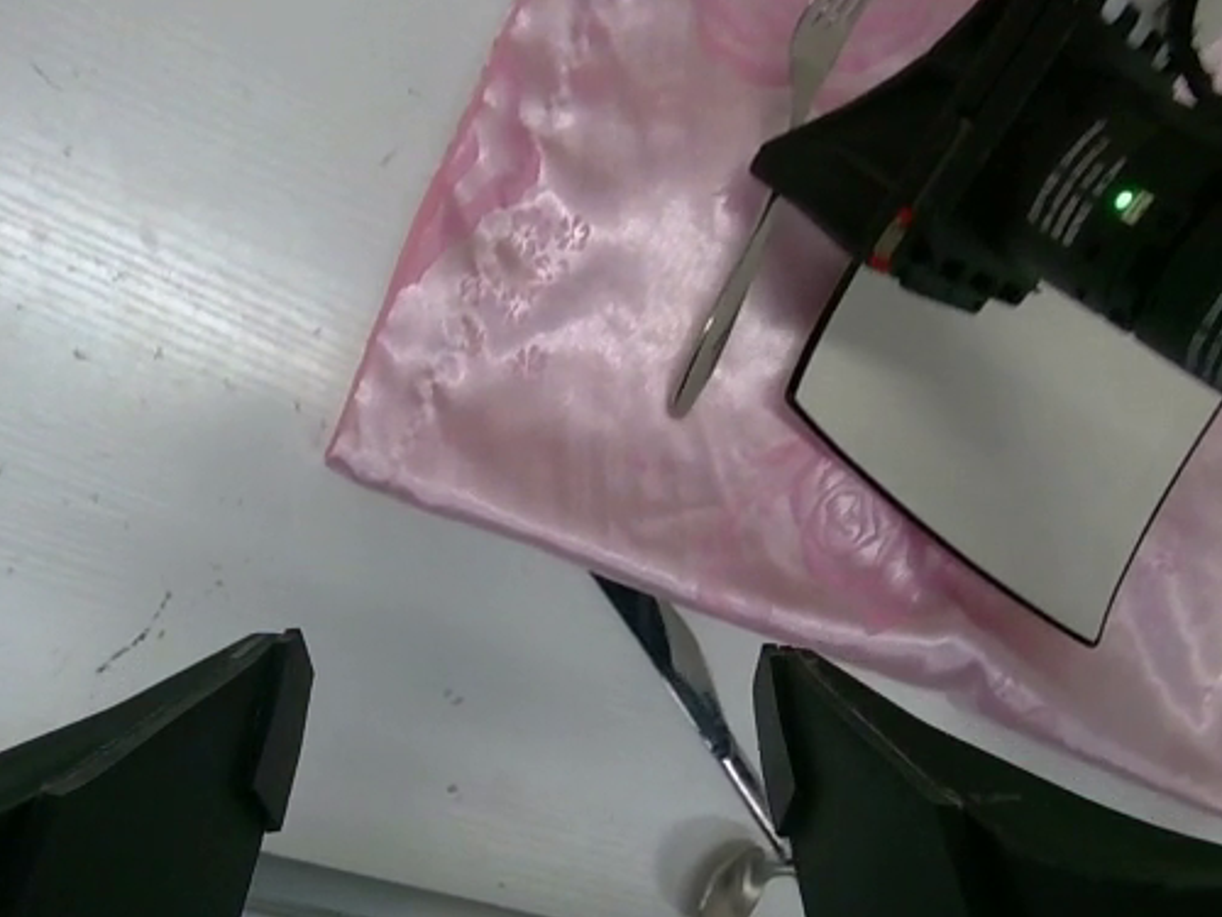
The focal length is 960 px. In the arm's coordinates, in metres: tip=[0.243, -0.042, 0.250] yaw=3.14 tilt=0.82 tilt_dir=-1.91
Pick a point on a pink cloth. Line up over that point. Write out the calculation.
Pink cloth: at (595, 201)
Where the gripper would land: (351, 524)
Error right in the image ≈ 0.096 m
Error up in the image ≈ 0.125 m
Image right, in the arm's axes = (cos(yaw), sin(yaw)) = (cos(3.14), sin(3.14)) = (-1.000, 0.002)
Image up, in the arm's axes = (-sin(yaw), cos(yaw)) = (-0.002, -1.000)
Move = error right × image right + error up × image up = 0.096 × (-1.000, 0.002) + 0.125 × (-0.002, -1.000) = (-0.096, -0.125) m
Target = tip + move = (0.243, -0.042) + (-0.096, -0.125) = (0.147, -0.167) m
Distance to move = √((-0.096)² + (-0.125)²) = 0.158 m
Lined up to begin with (within 0.02 m)? 0.158 ≥ 0.02, so no
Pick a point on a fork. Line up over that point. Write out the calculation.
Fork: at (839, 1)
Where the gripper would land: (351, 524)
Error right in the image ≈ 0.199 m
Error up in the image ≈ 0.211 m
Image right, in the arm's axes = (cos(yaw), sin(yaw)) = (cos(3.14), sin(3.14)) = (-1.000, 0.002)
Image up, in the arm's axes = (-sin(yaw), cos(yaw)) = (-0.002, -1.000)
Move = error right × image right + error up × image up = 0.199 × (-1.000, 0.002) + 0.211 × (-0.002, -1.000) = (-0.199, -0.211) m
Target = tip + move = (0.243, -0.042) + (-0.199, -0.211) = (0.044, -0.253) m
Distance to move = √((-0.199)² + (-0.211)²) = 0.290 m
Lined up to begin with (within 0.02 m)? 0.290 ≥ 0.02, so no
